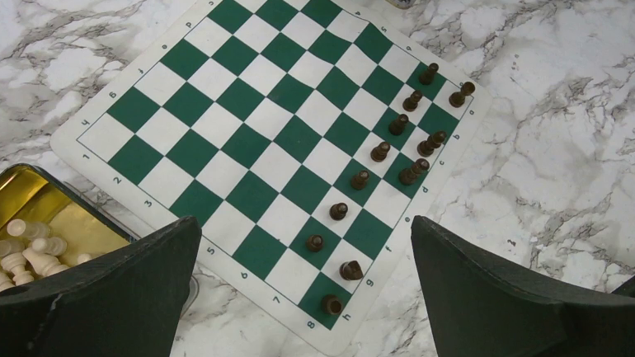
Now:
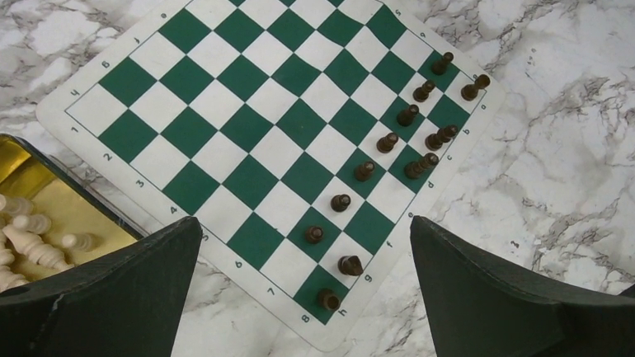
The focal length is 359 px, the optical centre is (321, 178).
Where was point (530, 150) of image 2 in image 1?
[520, 151]
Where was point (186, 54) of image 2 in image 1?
[187, 81]
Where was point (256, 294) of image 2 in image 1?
[262, 303]
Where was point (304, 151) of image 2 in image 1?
[302, 164]
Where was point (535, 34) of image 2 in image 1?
[517, 40]
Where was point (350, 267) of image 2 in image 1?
[351, 272]
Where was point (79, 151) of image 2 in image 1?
[91, 176]
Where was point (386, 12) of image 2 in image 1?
[372, 30]
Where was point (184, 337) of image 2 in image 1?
[195, 348]
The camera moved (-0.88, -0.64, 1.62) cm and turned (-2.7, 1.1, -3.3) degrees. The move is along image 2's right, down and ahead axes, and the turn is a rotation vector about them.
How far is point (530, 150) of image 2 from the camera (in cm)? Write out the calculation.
Same point in image 1: (520, 151)
Lens distortion: small
Without the rotation = (520, 151) rotated by (2.7, -1.1, 3.3) degrees = (514, 146)
Parallax in x = 514 - 530 = -16 px
Pixels from centre = 514 - 321 = 193 px
Depth = (focal length * move right - pixels from centre * move ahead) / parallax = (359 * (-0.88) - 193 * 1.62) / (-16) = (-315.92 - 312.66) / (-16) = -628.58 / (-16) = 39.3 cm
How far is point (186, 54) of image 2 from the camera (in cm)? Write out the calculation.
Same point in image 1: (187, 81)
Lens distortion: small
Without the rotation = (187, 81) rotated by (2.7, -1.1, 3.3) degrees = (184, 54)
Parallax in x = 184 - 186 = -2 px, too small to triangulate
Depth ≈ 34.2 cm
